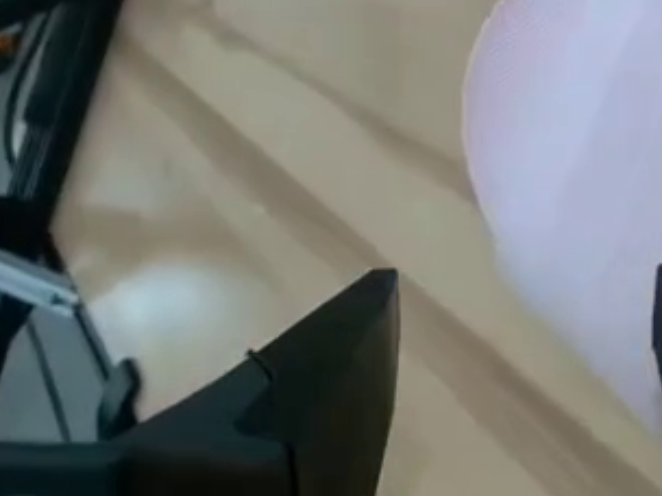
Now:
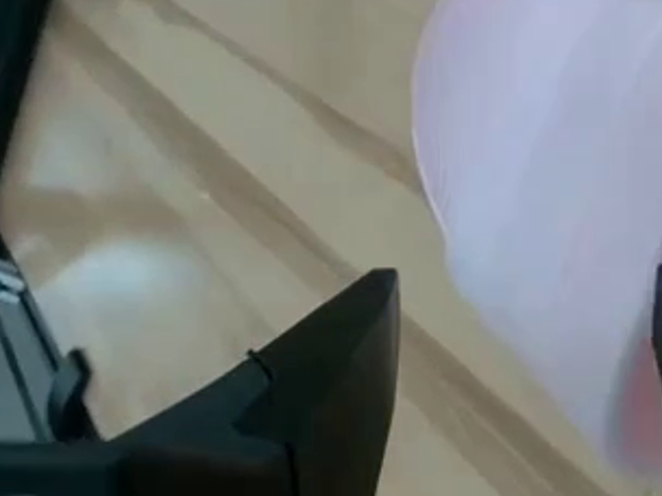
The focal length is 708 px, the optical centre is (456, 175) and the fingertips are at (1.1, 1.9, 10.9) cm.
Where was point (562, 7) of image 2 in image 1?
[608, 13]
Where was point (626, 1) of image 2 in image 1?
out of view
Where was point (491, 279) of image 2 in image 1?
[540, 276]
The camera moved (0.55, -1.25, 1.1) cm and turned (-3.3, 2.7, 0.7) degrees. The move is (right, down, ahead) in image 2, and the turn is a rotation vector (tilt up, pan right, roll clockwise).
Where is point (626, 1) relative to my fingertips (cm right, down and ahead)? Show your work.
In image 1: out of view, so can't triangulate
Estimated depth ≈ 14.3 cm
Right of the camera = (x − centre x) × depth ÷ focal length = (626 − 456) × 14.3 ÷ 708 = 3.4 cm
Down from the camera = (y − centre y) × depth ÷ focal length = (1 − 175) × 14.3 ÷ 708 = -3.5 cm
Offset = (right, down, depth) − fingertips = (3.4, -3.5, 14.3) − (1.1, 1.9, 10.9) = (2.3, -5.4, 3.4) cm
Between the fingers? no
